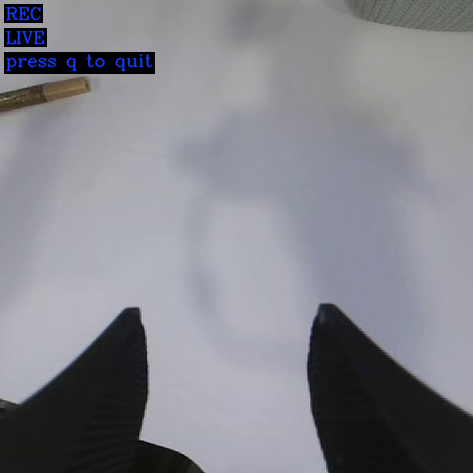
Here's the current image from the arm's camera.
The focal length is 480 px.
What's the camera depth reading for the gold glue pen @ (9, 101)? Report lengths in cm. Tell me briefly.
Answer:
Depth: 37.3 centimeters.
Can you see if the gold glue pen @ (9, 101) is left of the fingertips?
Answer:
yep
